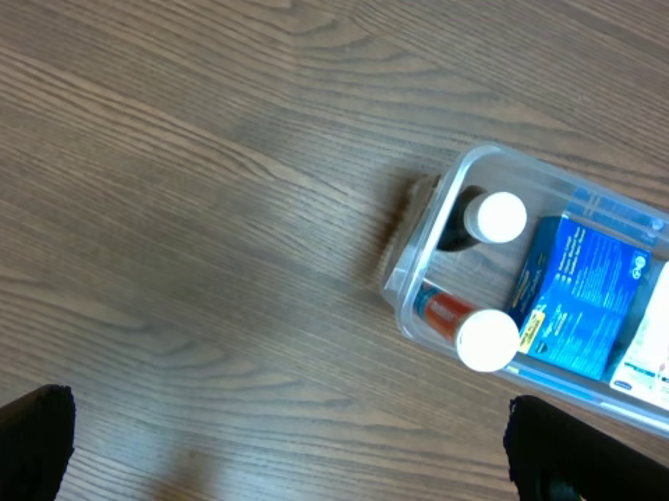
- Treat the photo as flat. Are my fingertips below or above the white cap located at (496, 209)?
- Below
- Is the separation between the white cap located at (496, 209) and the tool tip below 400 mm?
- Yes
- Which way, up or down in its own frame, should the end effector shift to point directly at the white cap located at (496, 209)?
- Down
